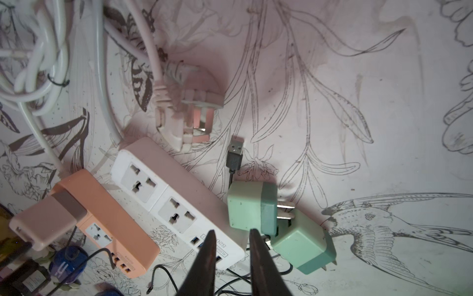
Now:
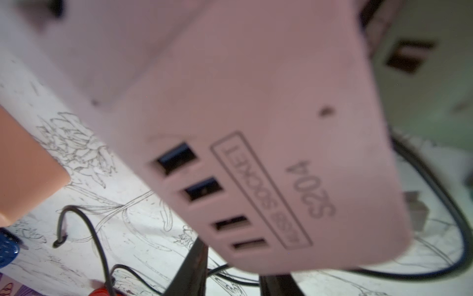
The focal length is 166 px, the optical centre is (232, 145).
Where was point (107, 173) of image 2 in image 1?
[175, 245]
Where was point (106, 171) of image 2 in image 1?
[174, 244]
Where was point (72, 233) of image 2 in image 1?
[156, 283]
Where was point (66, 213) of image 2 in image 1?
[156, 270]
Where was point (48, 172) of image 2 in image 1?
[154, 249]
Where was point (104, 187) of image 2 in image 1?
[173, 251]
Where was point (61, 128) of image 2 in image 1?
[159, 231]
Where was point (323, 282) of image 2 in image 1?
hidden
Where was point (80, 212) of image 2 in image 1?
[163, 267]
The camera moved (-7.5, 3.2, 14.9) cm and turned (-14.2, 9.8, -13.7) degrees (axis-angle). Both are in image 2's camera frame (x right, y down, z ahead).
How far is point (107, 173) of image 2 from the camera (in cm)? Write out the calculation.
Same point in image 1: (175, 245)
Lens distortion: small, but non-square pixels can throw off triangulation
Depth by eye ≈ 9.7 cm
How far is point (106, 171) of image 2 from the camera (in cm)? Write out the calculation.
Same point in image 1: (174, 244)
Lens distortion: small, but non-square pixels can throw off triangulation
Depth by eye ≈ 9.6 cm
